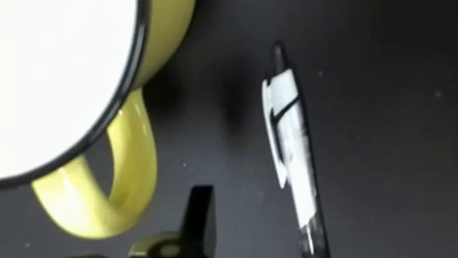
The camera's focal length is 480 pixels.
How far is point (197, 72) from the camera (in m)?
0.190
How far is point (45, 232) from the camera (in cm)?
21.9
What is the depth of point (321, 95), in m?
0.191
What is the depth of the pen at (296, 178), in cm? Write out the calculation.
Physical size ~ 1.6 cm
Endpoints: (278, 183), (315, 175)
Apparent size = sqrt((315 - 278)**2 + (183 - 175)**2) = 38 px
Depth = focal length * physical size / apparent size = 480 * 1.6 / 38 = 20.2 cm
